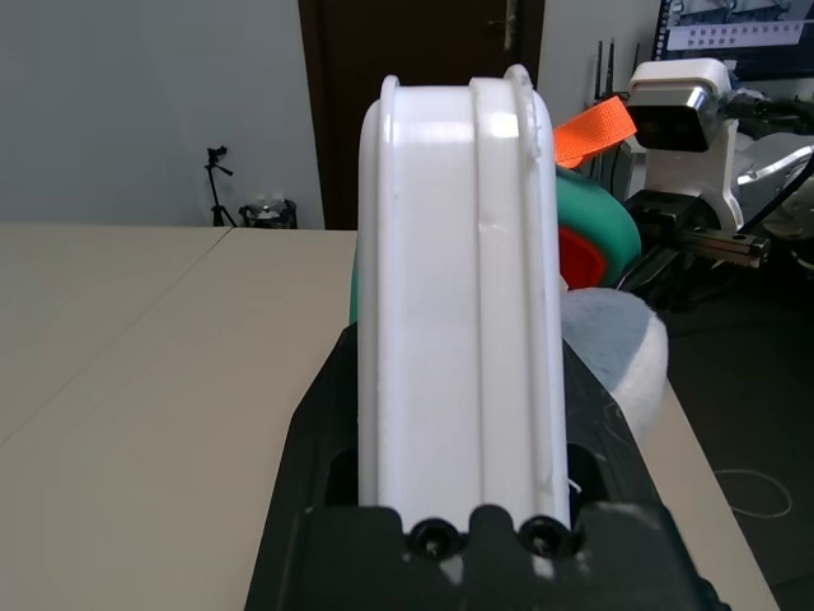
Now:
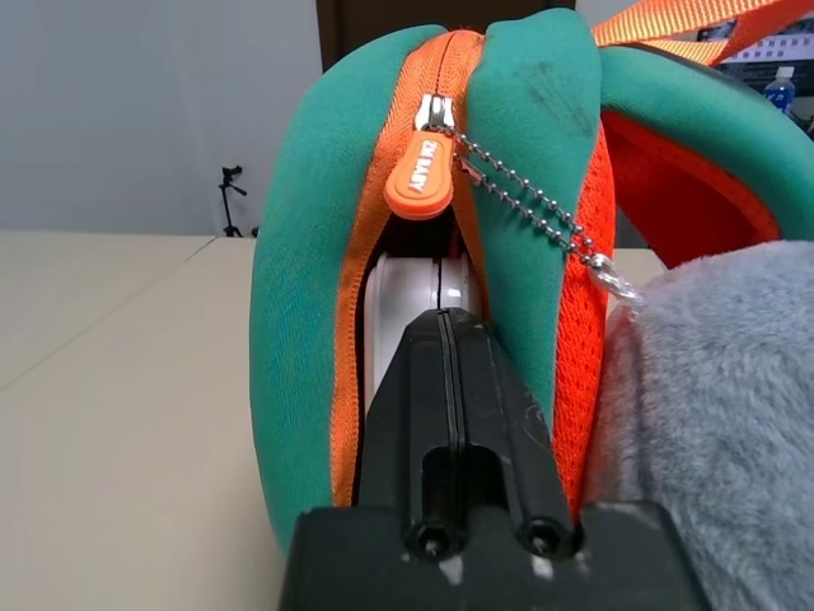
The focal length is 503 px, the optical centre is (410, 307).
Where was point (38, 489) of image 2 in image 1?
[160, 425]
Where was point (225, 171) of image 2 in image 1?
[211, 151]
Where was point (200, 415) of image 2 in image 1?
[260, 374]
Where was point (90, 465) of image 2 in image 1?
[191, 409]
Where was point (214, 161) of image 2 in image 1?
[197, 142]
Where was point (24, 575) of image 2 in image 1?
[173, 475]
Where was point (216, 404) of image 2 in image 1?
[270, 366]
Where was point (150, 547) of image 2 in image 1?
[249, 458]
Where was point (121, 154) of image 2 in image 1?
[112, 140]
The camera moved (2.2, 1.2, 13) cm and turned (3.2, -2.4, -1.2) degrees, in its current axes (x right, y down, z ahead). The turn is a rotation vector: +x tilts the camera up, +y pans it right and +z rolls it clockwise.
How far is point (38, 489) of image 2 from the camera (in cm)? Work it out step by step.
Same point in image 1: (160, 425)
Lens distortion: small
Without the rotation = (160, 425) rotated by (-3.2, 2.4, 1.2) degrees = (180, 447)
Parallax in x = 180 - 38 = 142 px
Pixels from centre = 180 - 410 = -230 px
Depth = (focal length · move right - pixels from centre · move ahead) / parallax = (503 · 2.2 - (-230) · 13) / 142 = (1106.6 - (-2990)) / 142 = 4096.6 / 142 = 28.8 cm
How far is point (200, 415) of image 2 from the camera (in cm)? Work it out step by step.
Same point in image 1: (260, 374)
Lens distortion: small
Without the rotation = (260, 374) rotated by (-3.2, 2.4, 1.2) degrees = (280, 399)
Parallax in x = 280 - 200 = 80 px
Pixels from centre = 280 - 410 = -130 px
Depth = (focal length · move right - pixels from centre · move ahead) / parallax = (503 · 2.2 - (-130) · 13) / 80 = (1106.6 - (-1690)) / 80 = 2796.6 / 80 = 35.0 cm
